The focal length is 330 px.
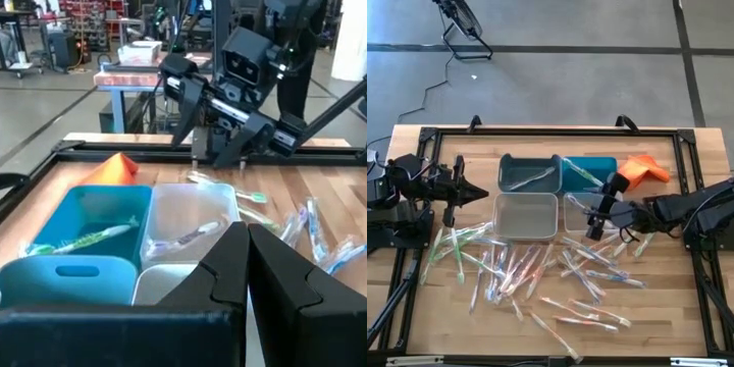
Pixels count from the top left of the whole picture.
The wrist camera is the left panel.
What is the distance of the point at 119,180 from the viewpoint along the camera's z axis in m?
0.581

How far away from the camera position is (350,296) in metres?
0.058

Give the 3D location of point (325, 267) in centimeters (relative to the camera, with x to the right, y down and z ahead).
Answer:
(19.2, 11.4, 42.8)

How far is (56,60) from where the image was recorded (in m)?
5.484

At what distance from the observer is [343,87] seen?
15.594 ft

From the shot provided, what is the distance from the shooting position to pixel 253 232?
0.312 ft

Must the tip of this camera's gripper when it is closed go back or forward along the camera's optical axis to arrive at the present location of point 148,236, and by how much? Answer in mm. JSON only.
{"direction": "forward", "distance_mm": 327}

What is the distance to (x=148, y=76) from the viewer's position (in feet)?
5.703

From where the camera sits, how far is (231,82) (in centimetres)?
38.4

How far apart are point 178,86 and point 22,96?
4.875m

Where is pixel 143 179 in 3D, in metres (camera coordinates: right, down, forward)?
(-0.082, -0.007, 0.697)

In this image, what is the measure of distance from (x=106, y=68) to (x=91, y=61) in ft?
13.833

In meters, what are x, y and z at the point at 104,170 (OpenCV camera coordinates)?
(-0.137, -0.022, 0.597)

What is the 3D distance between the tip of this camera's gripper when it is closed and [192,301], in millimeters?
52

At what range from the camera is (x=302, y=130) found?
1.164 feet

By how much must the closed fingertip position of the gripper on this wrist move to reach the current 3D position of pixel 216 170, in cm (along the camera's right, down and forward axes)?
(5.3, -4.8, 62.2)

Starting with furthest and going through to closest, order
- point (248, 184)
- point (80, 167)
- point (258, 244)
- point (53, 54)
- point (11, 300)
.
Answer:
1. point (53, 54)
2. point (80, 167)
3. point (248, 184)
4. point (11, 300)
5. point (258, 244)

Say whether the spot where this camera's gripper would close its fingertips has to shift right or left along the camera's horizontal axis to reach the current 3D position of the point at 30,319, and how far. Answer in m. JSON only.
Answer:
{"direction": "left", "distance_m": 0.037}

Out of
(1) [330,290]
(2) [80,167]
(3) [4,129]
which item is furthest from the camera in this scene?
(3) [4,129]

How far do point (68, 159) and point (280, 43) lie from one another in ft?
1.844

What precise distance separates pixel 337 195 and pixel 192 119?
39.3 centimetres

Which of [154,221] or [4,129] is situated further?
[4,129]

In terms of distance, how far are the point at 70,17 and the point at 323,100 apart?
3971 mm

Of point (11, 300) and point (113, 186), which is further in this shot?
point (113, 186)

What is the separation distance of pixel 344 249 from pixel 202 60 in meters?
1.778

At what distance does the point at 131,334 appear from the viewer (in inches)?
1.39

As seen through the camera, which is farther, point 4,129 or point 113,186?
point 4,129
